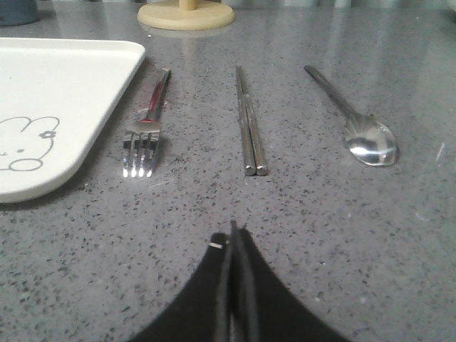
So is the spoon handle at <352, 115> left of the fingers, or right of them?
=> right
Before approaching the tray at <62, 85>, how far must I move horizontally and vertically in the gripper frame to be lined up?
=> left by 0.157 metres; up by 0.022 metres
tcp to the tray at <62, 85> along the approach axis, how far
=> 0.235 metres
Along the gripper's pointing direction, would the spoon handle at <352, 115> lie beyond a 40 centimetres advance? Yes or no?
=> no
